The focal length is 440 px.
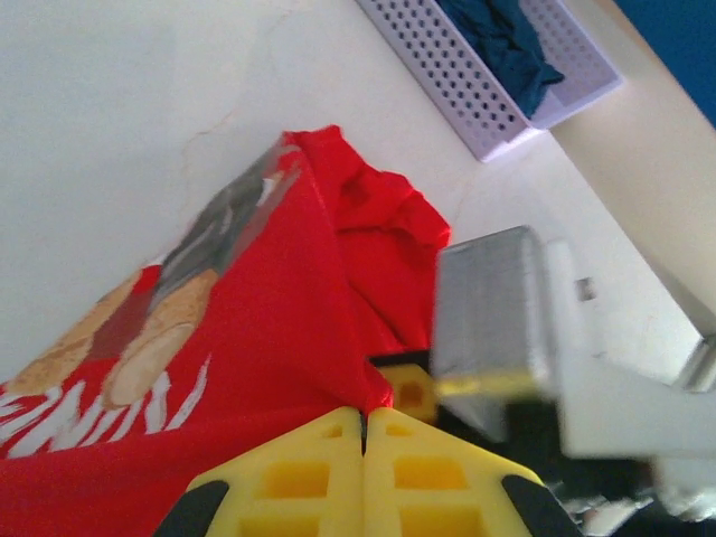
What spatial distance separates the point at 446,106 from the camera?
511 millimetres

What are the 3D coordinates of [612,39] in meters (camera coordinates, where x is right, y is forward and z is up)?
(0.332, 0.570, 0.299)

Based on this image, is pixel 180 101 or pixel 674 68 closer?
pixel 180 101

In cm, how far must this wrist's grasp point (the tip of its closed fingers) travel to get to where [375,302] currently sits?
27.2

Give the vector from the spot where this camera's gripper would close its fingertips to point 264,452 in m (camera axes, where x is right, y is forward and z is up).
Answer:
(-0.017, -0.021, 0.004)

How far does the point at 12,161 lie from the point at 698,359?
29.92 inches

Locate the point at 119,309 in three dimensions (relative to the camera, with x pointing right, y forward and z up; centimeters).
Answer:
(-16.0, 29.1, -2.8)

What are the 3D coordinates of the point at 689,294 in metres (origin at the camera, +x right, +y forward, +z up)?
(0.476, 0.626, -0.039)

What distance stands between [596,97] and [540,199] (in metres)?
0.145

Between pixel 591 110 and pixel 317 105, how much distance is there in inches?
16.45

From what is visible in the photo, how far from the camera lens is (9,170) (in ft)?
0.991

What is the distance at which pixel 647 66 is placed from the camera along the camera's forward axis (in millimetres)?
554

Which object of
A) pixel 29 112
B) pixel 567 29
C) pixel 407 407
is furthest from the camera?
pixel 567 29

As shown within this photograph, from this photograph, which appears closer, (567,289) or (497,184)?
(567,289)

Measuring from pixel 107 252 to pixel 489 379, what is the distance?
303 millimetres

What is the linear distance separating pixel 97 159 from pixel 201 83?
0.121 m

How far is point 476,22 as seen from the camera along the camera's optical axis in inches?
21.75

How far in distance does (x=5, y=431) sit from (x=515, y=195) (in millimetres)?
505

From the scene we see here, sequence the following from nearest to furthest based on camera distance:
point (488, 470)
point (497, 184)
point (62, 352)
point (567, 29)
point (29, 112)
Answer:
point (488, 470), point (62, 352), point (29, 112), point (497, 184), point (567, 29)

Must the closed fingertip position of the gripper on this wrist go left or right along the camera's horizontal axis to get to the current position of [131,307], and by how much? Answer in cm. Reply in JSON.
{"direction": "left", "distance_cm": 15.3}

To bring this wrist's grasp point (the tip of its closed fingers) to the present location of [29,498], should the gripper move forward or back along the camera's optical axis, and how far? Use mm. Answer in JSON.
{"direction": "forward", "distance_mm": 105}

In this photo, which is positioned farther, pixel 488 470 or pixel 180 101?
pixel 180 101

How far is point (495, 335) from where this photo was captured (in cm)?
9.1

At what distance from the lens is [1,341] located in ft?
0.867

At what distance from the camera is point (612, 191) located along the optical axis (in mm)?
646

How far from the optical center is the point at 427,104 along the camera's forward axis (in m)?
0.517

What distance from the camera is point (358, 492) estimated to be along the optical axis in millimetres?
61
